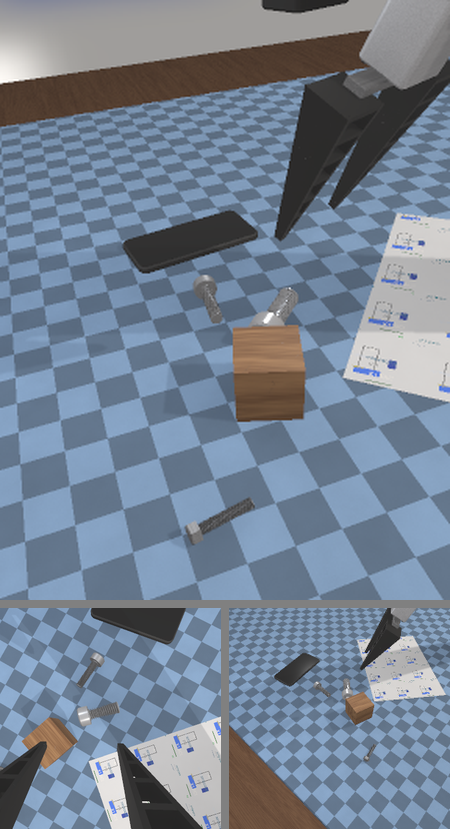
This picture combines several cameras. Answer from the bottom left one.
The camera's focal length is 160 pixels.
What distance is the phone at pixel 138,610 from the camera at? ~271 millimeters
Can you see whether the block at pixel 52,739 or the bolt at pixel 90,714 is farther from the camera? the bolt
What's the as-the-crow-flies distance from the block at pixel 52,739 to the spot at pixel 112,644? ~188 millimeters
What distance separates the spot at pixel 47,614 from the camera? ~269 millimeters
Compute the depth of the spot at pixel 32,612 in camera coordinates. ~267 millimeters
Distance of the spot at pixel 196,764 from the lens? ~273 millimeters
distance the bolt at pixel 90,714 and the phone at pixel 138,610 ~190 millimeters
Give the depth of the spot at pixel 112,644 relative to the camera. ~274 millimeters
